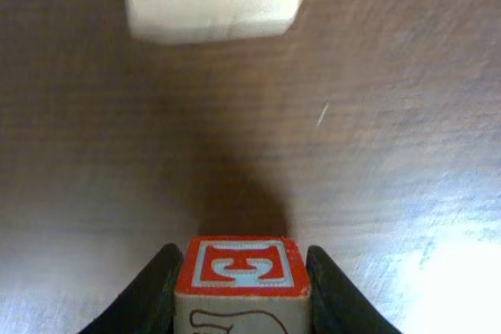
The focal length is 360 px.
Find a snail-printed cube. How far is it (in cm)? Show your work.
Position in the image: (243, 282)
Endpoints: (176, 285), (309, 285)
Size in the image = 309 - 176 = 133 px
Physical size ≈ 2.6 cm
Depth = focal length × physical size / size in the image = 360 × 2.6 / 133 = 7.0 cm
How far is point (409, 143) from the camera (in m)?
0.096
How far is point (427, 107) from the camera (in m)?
0.094
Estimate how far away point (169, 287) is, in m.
0.074
